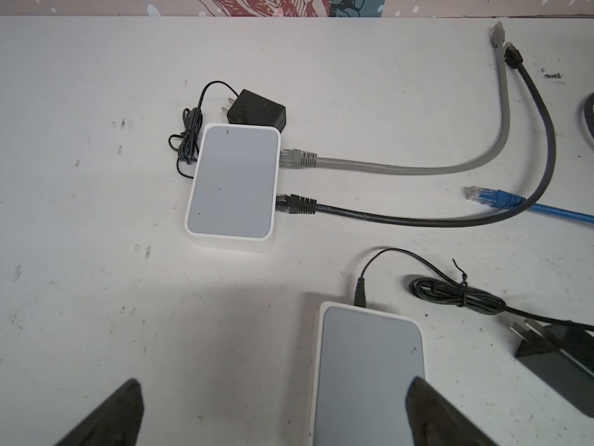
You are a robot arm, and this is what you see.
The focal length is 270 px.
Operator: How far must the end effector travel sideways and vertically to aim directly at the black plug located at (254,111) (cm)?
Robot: left 1.4 cm and up 7.0 cm
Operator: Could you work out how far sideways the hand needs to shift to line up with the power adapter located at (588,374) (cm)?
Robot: right 18.7 cm
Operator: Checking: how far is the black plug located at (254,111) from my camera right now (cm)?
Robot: 26.4 cm
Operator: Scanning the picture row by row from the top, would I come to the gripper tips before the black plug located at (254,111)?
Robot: no
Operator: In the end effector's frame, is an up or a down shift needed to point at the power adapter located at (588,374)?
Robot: down
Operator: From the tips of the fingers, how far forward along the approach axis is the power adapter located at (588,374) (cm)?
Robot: 4.4 cm
